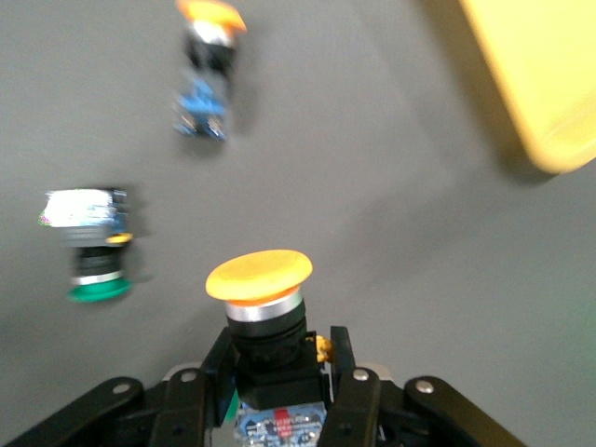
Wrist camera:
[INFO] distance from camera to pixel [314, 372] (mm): 131
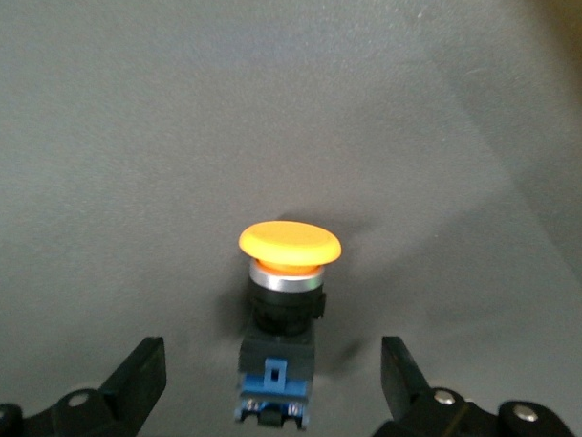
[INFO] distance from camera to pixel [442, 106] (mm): 158
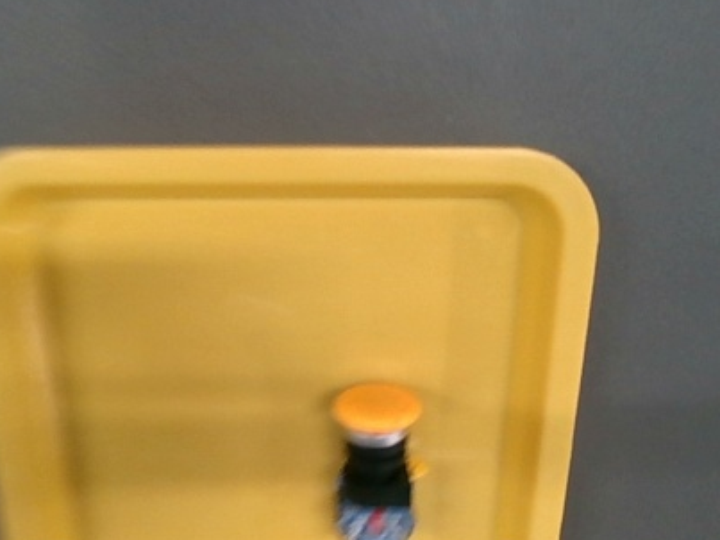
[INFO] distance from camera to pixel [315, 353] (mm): 321
